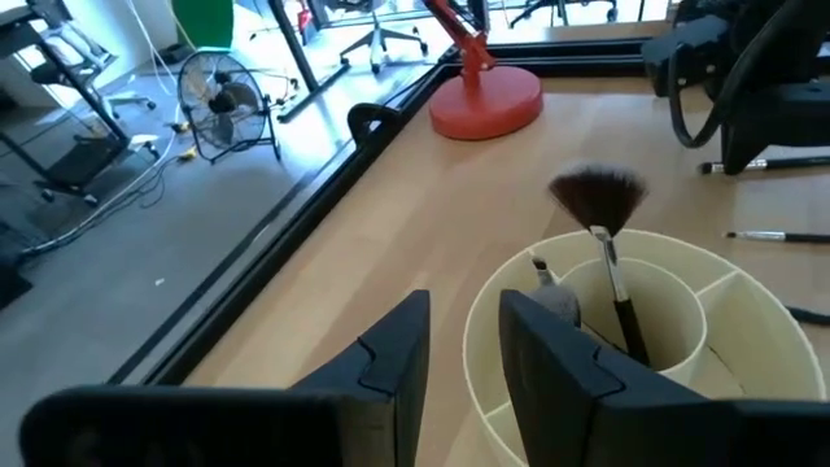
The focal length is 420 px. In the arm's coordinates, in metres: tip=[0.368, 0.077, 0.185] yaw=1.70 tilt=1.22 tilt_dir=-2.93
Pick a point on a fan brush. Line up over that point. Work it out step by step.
Fan brush: at (599, 201)
Where the gripper would land: below the picture
Offset right in the picture ≈ 0.063 m
Offset up in the picture ≈ 0.081 m
Picture right, in the arm's axes = (cos(yaw), sin(yaw)) = (cos(1.70), sin(1.70)) = (-0.129, 0.992)
Picture up, in the arm's axes = (-sin(yaw), cos(yaw)) = (-0.992, -0.129)
Move = offset right × picture right + offset up × picture up = 0.063 × (-0.129, 0.992) + 0.081 × (-0.992, -0.129) = (-0.088, 0.052) m
Target = tip + move = (0.368, 0.077) + (-0.088, 0.052) = (0.280, 0.129) m
Distance to move = √((-0.088)² + 0.052²) = 0.102 m
Lined up before moving (within 0.02 m)? 0.102 ≥ 0.02, so no
